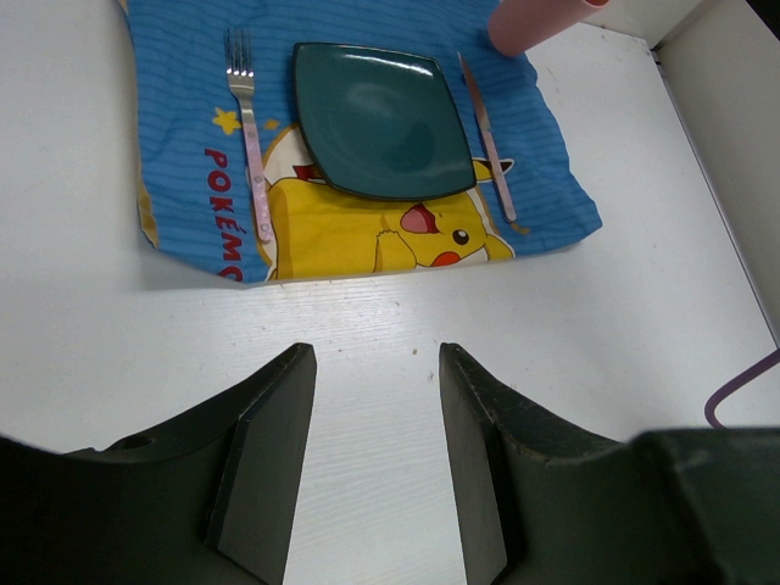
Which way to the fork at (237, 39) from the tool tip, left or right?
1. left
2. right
1
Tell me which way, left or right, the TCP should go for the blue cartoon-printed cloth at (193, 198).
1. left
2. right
1
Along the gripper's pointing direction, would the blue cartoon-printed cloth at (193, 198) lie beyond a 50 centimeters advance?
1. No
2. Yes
1
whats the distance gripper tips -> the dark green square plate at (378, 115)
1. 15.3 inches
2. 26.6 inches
1
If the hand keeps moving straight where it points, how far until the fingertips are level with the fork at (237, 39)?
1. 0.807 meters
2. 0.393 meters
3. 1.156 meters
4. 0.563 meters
2
